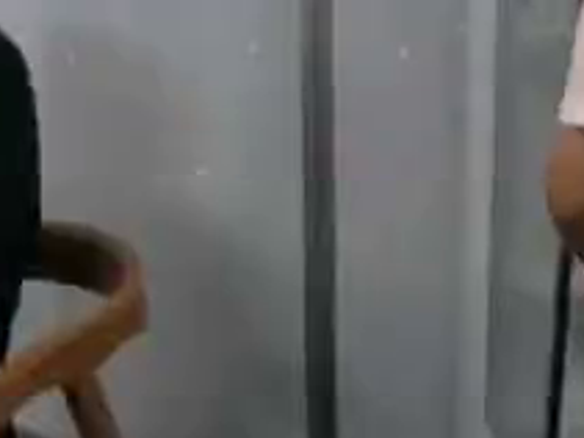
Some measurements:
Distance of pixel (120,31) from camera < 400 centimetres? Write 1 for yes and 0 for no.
1

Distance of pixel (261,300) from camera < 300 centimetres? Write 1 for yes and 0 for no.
1

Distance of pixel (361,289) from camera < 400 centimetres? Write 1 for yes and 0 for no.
1

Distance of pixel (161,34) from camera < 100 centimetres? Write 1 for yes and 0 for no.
0

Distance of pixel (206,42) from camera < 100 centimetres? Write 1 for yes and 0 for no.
0

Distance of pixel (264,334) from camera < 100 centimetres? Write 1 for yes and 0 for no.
0

